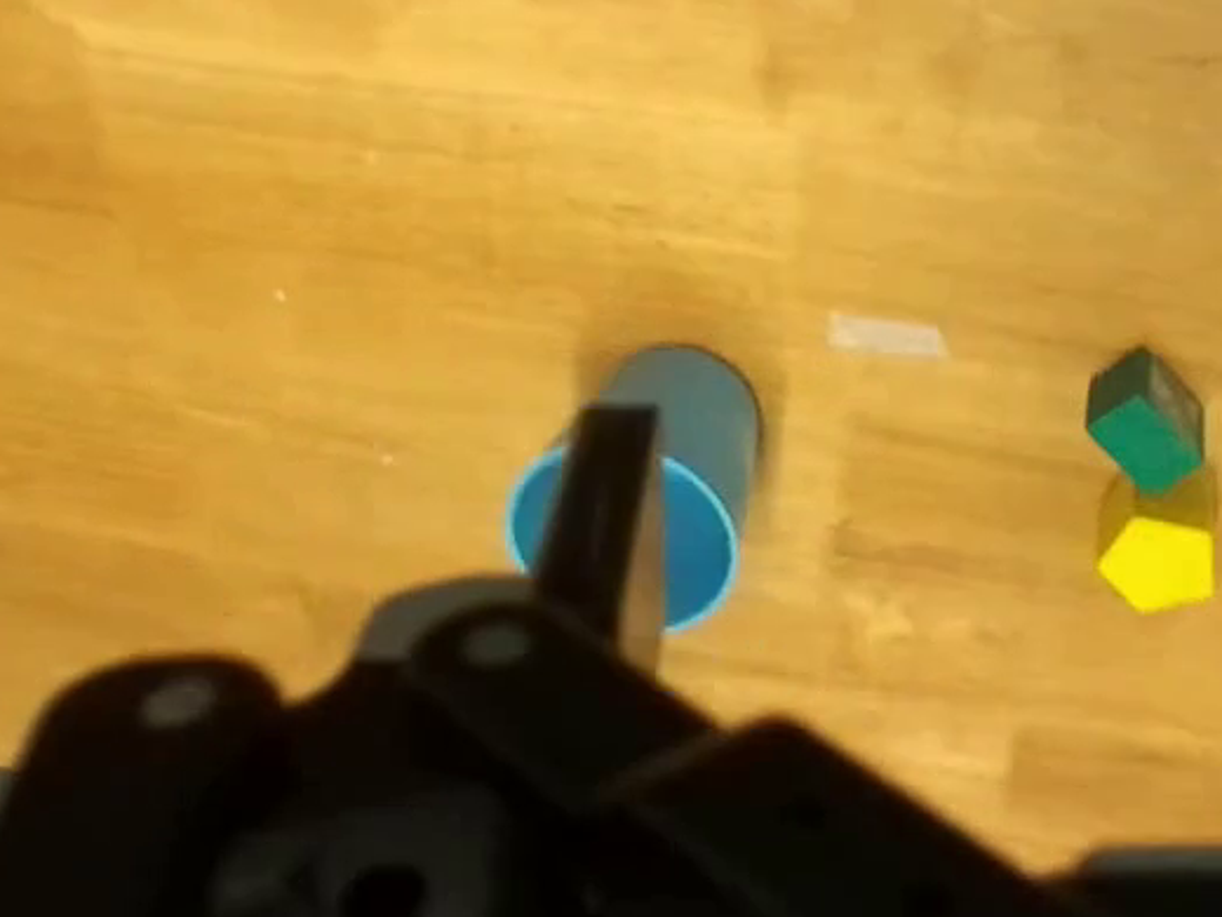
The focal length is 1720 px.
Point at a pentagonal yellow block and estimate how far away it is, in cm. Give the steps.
Pixel: (1155, 525)
Opposite edges: (1098, 540), (1213, 540)
Size in the image = 1213 − 1098 = 115 px
Actual size ≈ 3.7 cm
Distance from the camera = focal length × actual size ÷ size in the image = 1720 × 3.7 ÷ 115 = 55.3 cm
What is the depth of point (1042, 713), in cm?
65.4
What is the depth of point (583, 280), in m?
0.604
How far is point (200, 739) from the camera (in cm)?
10.1
